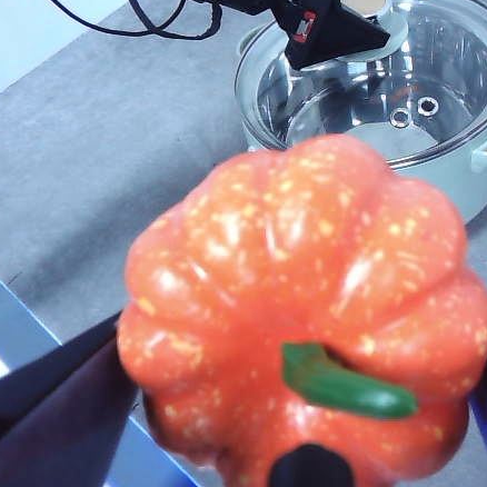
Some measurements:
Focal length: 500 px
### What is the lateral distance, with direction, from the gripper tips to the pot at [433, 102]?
Right: 13.4 cm

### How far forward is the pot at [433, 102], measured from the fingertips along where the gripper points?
~40.5 cm

